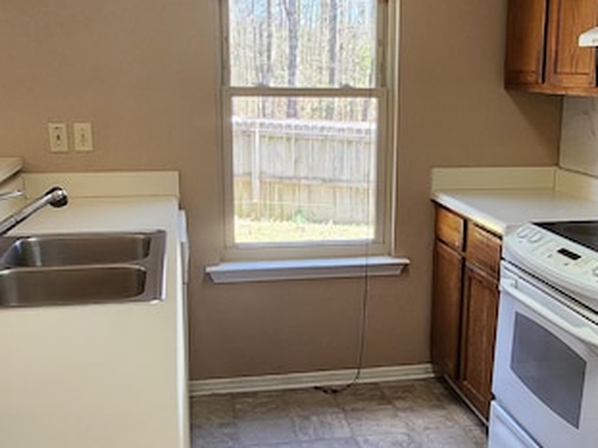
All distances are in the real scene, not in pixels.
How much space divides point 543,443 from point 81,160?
6.94 ft

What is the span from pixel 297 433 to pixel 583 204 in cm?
154

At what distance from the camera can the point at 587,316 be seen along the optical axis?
82.7 inches

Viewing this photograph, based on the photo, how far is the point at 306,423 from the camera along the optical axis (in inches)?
125

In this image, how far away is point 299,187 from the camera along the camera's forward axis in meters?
3.45

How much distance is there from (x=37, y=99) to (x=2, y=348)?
73.6 inches

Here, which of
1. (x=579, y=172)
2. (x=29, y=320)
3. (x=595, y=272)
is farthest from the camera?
(x=579, y=172)

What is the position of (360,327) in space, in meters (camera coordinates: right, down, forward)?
(0.30, 0.50, 3.54)

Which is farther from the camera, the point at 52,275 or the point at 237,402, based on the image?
the point at 237,402

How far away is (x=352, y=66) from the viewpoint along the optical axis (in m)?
3.37

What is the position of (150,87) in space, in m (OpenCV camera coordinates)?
(-0.61, -0.56, 3.19)

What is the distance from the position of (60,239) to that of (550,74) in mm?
1962

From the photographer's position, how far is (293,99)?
3341 millimetres

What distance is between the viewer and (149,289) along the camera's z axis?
1.86 m

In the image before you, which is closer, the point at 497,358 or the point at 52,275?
the point at 52,275

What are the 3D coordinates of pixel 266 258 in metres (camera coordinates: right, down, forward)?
(-0.14, 0.16, 3.44)

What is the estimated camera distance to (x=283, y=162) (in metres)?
3.40

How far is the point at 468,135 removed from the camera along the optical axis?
3434 mm

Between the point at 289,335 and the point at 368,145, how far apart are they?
95cm

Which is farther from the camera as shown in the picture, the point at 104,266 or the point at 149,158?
the point at 149,158

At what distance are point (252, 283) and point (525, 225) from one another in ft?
4.30

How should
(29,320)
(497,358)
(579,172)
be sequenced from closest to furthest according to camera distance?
(29,320) → (497,358) → (579,172)

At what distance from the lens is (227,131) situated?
329cm
